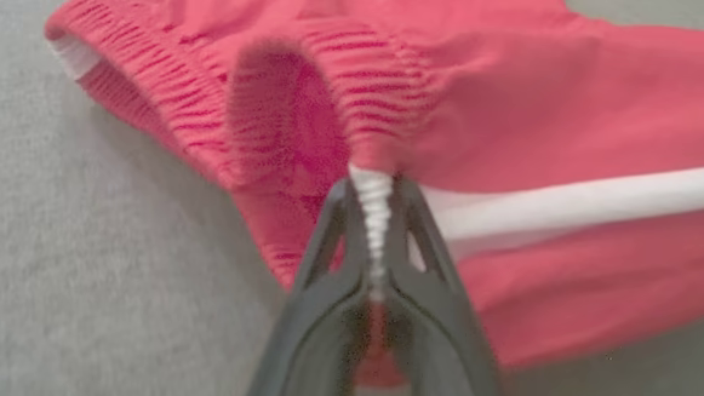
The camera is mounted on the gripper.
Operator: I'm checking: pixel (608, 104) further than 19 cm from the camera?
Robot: nope
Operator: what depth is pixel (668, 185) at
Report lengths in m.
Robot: 0.129 m
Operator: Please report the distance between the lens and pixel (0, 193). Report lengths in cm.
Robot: 17.7 cm
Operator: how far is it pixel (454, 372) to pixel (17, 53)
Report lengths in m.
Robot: 0.219 m
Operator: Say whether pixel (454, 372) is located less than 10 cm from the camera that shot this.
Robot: yep
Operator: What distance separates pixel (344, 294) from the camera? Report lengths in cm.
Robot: 7.8 cm
